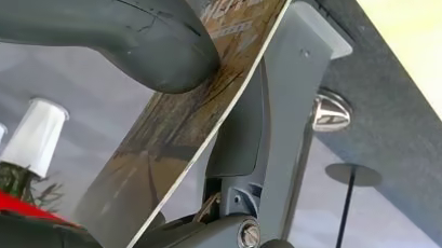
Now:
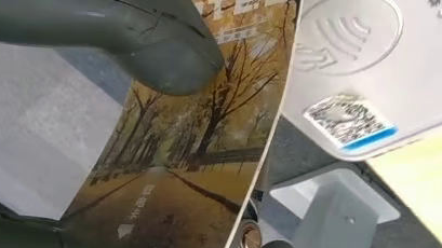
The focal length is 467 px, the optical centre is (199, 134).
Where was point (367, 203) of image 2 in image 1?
[322, 37]
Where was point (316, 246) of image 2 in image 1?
[270, 76]
